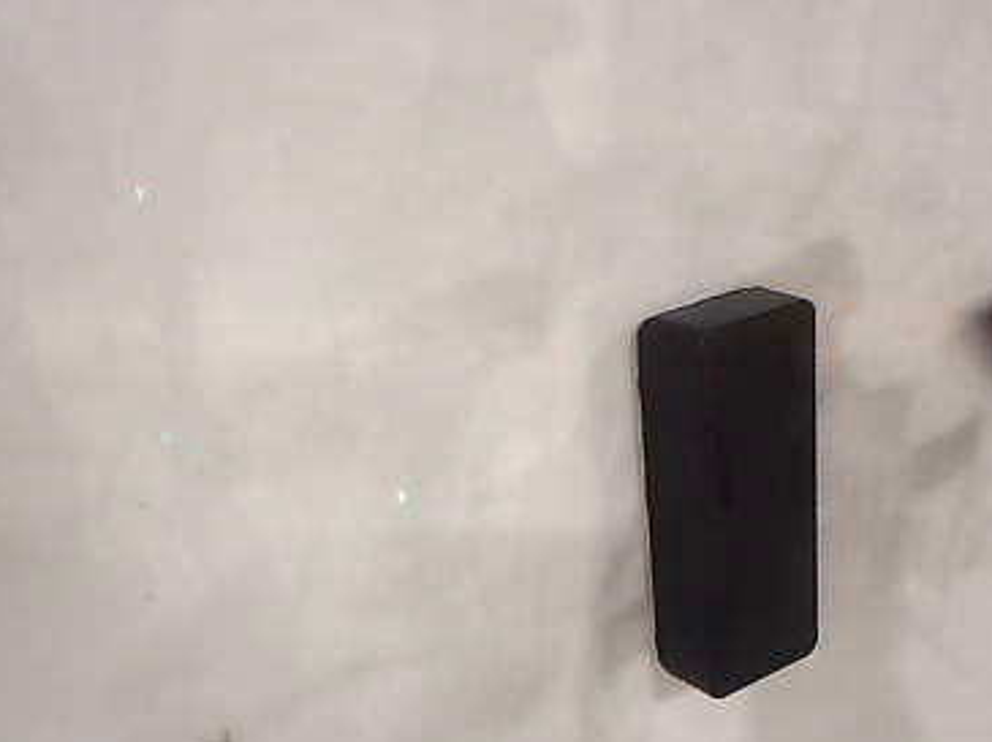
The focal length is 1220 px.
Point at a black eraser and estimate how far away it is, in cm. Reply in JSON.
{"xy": [721, 362], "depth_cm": 35.2}
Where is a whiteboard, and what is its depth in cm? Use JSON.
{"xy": [161, 254], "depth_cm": 28.4}
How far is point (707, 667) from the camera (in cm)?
39.7
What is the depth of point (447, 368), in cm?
33.4
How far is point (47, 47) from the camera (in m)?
0.258
